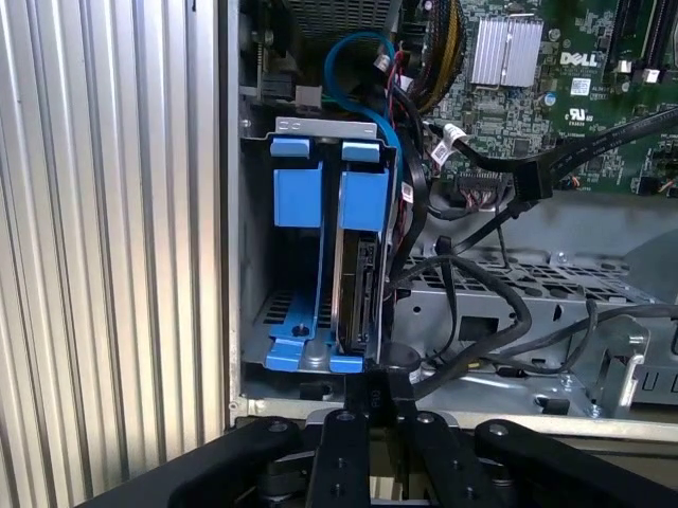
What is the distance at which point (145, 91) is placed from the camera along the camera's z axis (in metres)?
0.327

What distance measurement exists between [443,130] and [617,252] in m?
0.214

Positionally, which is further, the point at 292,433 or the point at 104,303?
the point at 104,303

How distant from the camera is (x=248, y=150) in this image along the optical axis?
188mm

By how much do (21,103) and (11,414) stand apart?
0.295 metres

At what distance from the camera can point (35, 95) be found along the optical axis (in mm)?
329

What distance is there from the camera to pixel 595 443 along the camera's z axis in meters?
0.206

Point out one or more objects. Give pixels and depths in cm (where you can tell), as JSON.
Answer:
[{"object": "black disk wire", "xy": [466, 355]}, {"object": "case wall", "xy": [233, 212], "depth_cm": 17.9}, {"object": "loose black connector", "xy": [530, 175], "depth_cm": 14.8}]

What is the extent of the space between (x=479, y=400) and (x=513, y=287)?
8.5 cm

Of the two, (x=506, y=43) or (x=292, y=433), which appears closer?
(x=292, y=433)

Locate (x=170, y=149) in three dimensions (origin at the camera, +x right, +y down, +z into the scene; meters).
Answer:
(-0.138, -0.089, 0.339)

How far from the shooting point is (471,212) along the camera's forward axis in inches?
12.53

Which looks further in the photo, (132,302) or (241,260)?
(132,302)

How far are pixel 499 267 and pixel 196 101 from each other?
271 millimetres

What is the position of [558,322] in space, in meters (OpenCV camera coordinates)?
(0.138, 0.040, 0.262)

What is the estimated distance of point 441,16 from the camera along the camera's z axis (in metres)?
0.222

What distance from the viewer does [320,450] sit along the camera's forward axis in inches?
3.71

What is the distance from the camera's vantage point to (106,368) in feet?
1.275
